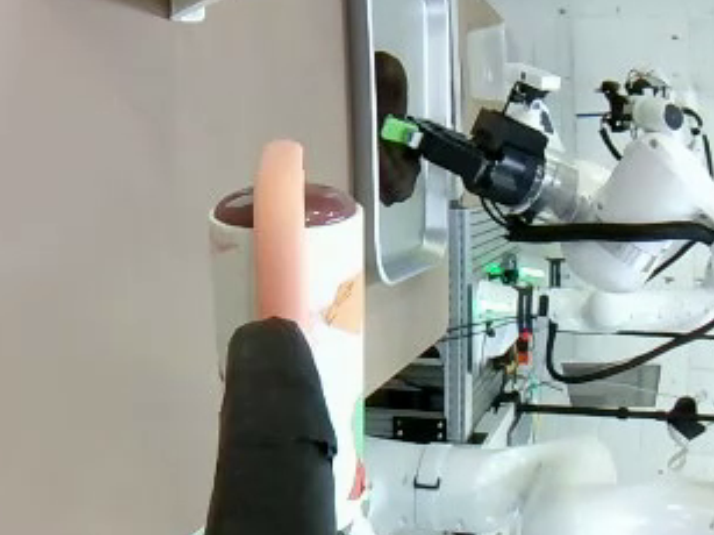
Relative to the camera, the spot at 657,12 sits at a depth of 3.55 m.
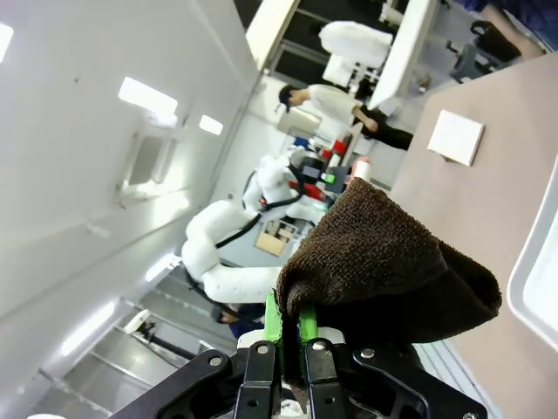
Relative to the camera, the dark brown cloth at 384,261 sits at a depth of 0.12 m.
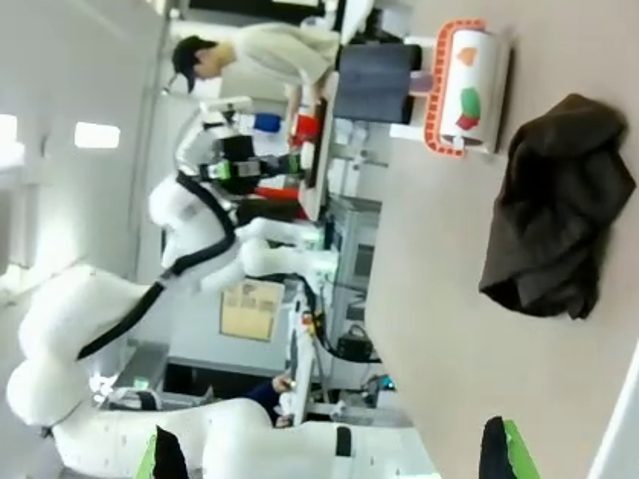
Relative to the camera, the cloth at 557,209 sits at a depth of 0.33 m.
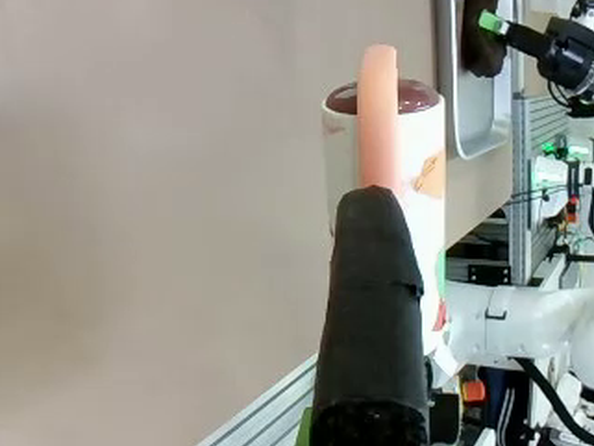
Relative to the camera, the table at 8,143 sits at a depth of 0.29 m.
